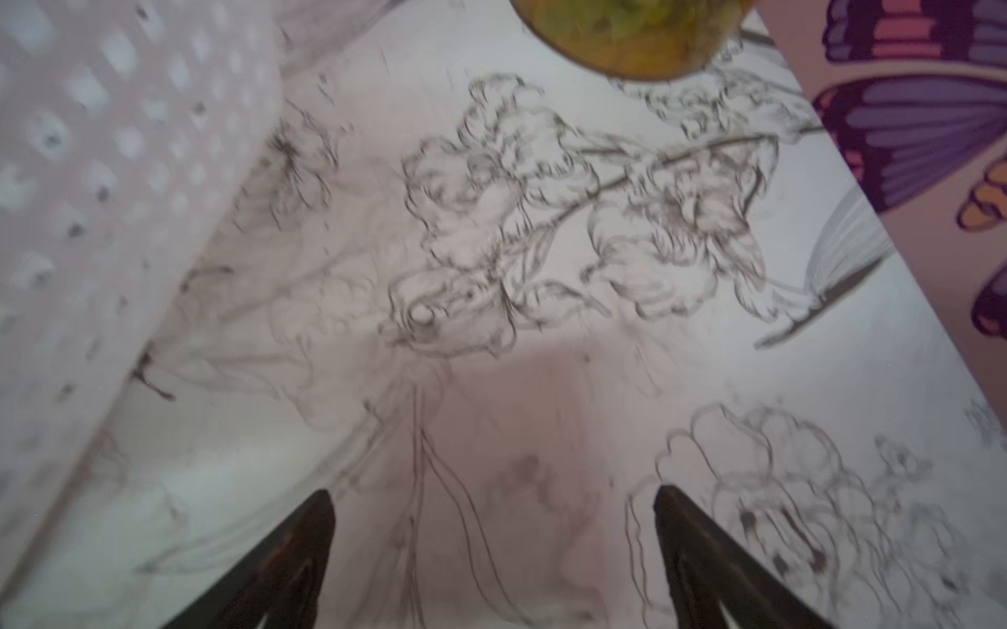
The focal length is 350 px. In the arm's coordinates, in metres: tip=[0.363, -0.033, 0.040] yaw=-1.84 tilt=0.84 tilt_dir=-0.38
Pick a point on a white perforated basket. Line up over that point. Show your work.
White perforated basket: at (141, 93)
Spot straight below the gripper: (485, 497)
Offset right in the image ≈ -0.093 m
Offset up in the image ≈ 0.089 m
Image right, in the arm's axes = (cos(yaw), sin(yaw)) = (cos(-1.84), sin(-1.84)) = (-0.266, -0.964)
Image up, in the arm's axes = (-sin(yaw), cos(yaw)) = (0.964, -0.266)
Move = offset right · image right + offset up · image up = -0.093 · (-0.266, -0.964) + 0.089 · (0.964, -0.266) = (0.111, 0.066) m
Target = tip + move = (0.363, -0.033) + (0.111, 0.066) = (0.474, 0.033) m
Length of the move = √(0.111² + 0.066²) = 0.129 m
Lined up before the move (within 0.02 m)? 0.129 ≥ 0.02, so no
